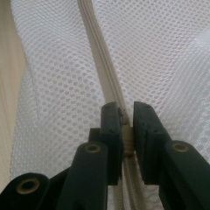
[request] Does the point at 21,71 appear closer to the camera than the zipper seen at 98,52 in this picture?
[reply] No.
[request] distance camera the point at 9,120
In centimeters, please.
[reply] 17.5 centimeters.
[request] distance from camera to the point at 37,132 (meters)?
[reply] 0.125 meters.
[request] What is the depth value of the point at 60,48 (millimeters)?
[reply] 142 millimeters.
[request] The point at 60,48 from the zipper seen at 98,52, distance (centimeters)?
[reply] 3.0 centimeters.
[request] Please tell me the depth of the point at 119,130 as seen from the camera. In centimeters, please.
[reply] 7.8 centimeters.
